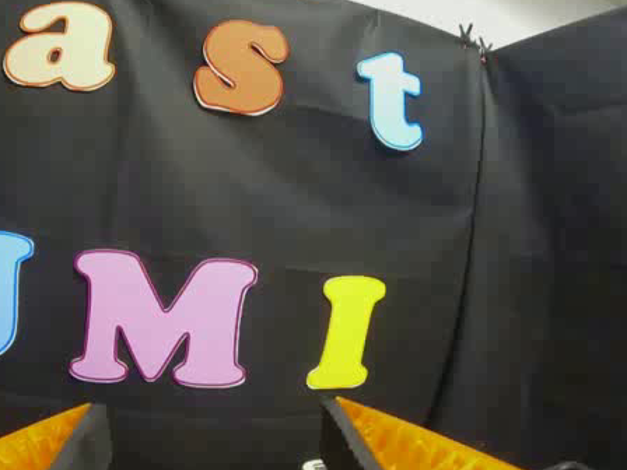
Which sits further from the lens, point (56, 274) or point (339, 24)? Point (339, 24).
depth from camera for point (105, 390) 74.3 centimeters.
Along the optical axis, what's the offset from point (112, 164) to point (470, 59)? 36.2 centimeters.
What is the depth value of point (193, 407)? 81.4 centimeters.
i need the depth for point (330, 335) 92.6 centimeters.
What distance is there between point (339, 24) and point (56, 274)? 86.0 centimeters.
